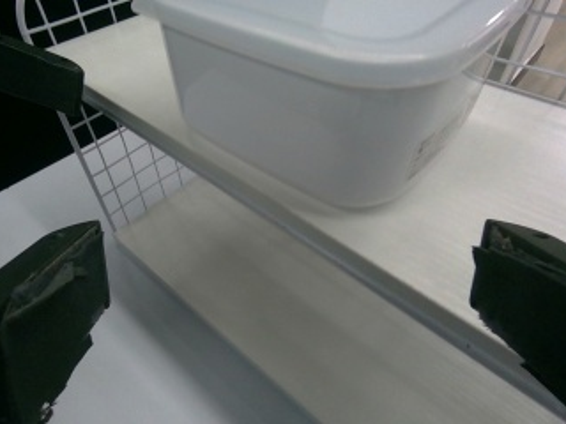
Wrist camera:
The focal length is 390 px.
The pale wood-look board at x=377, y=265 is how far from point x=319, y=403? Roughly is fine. approximately 187 mm
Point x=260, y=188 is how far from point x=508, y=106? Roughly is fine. approximately 139 mm
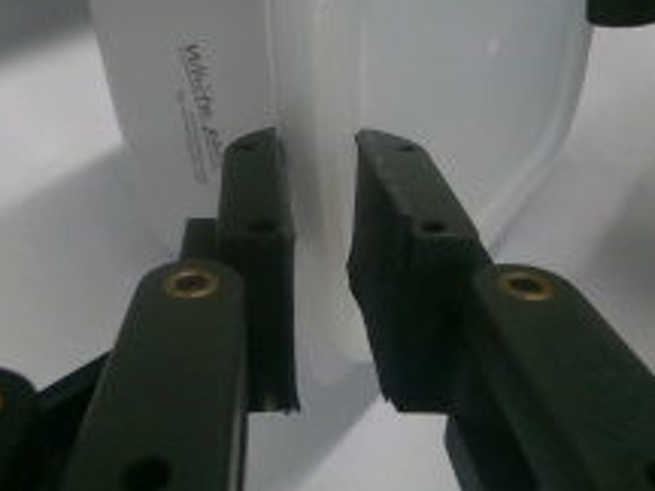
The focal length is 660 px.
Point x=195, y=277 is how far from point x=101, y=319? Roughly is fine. approximately 97 mm
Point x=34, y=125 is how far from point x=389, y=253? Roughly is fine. approximately 132 mm
